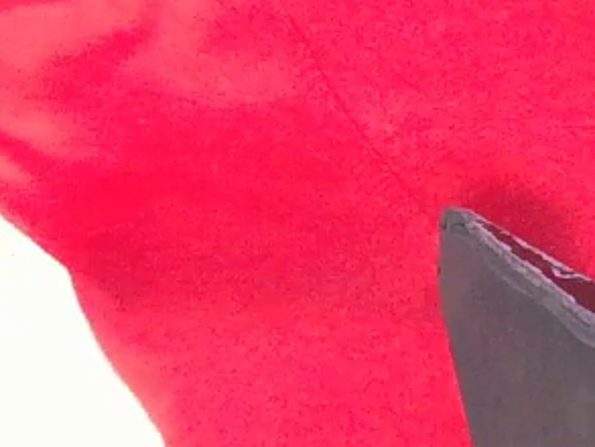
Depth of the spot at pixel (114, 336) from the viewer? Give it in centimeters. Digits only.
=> 19.8
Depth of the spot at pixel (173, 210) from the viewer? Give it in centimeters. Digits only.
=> 18.7
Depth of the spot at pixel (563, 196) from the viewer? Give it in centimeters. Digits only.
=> 17.7
